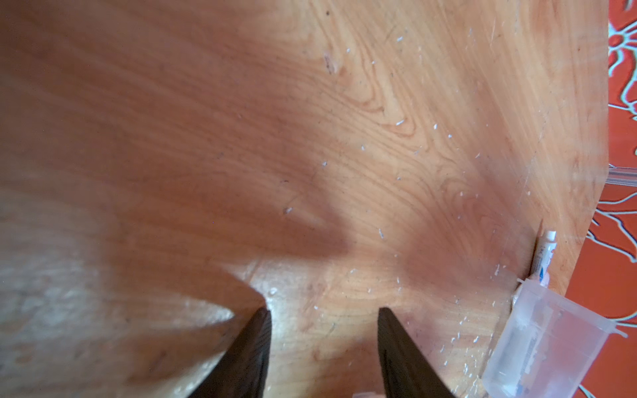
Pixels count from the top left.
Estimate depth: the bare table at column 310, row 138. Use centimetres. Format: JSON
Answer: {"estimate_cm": 9.1}
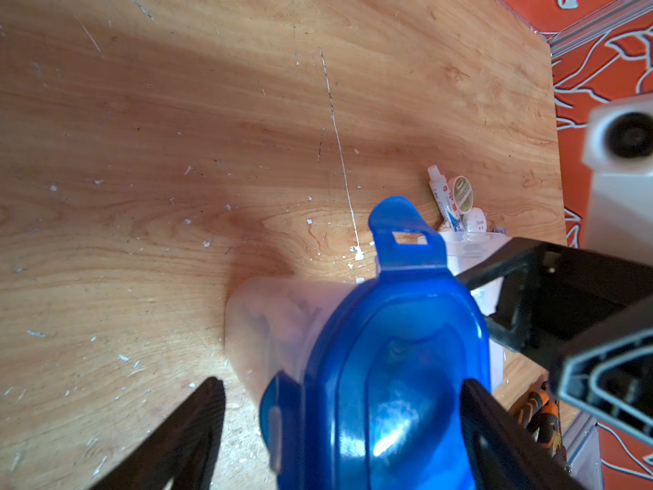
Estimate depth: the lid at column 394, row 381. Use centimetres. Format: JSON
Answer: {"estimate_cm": 8.4}
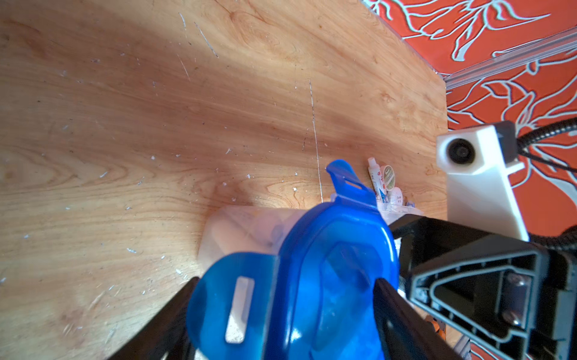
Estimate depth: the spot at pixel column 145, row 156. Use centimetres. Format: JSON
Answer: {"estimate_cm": 16.5}
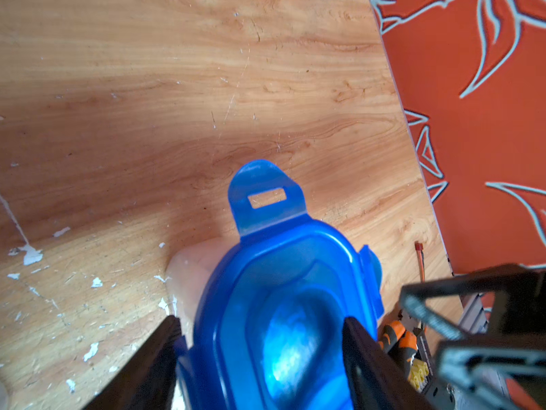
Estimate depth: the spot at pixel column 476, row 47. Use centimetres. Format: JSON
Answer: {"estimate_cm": 40.4}
